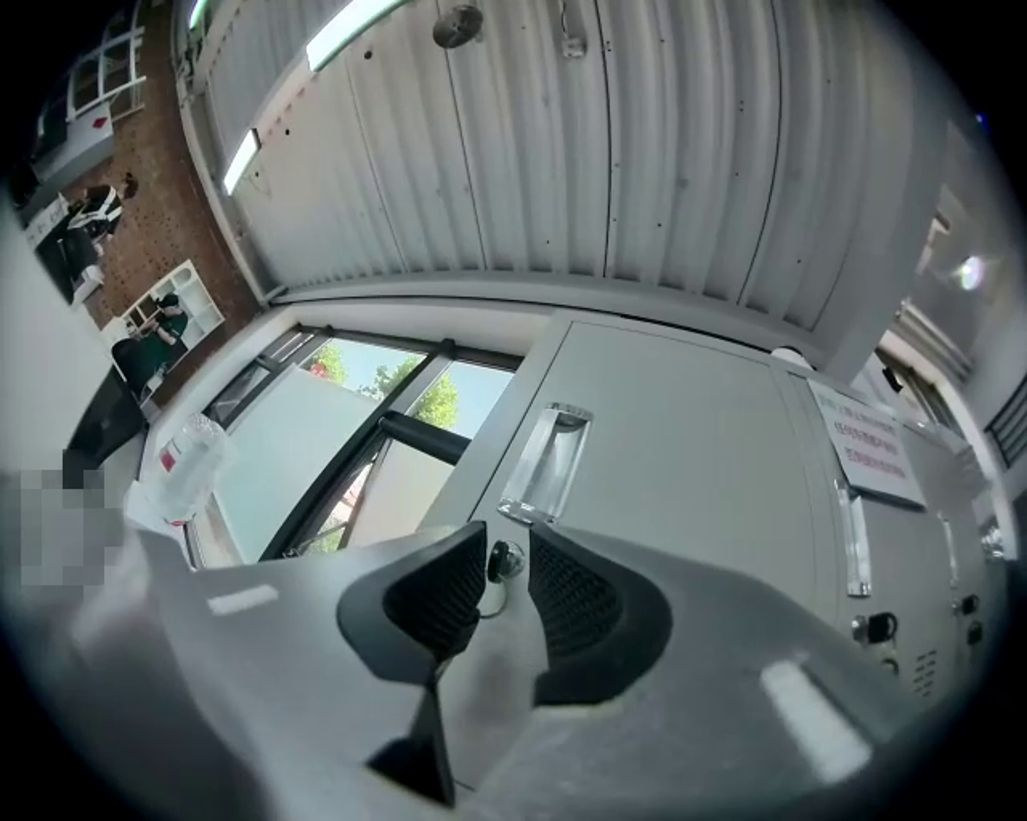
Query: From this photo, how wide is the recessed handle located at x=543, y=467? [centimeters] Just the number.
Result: 4.0
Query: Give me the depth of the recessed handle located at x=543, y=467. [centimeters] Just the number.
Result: 17.0
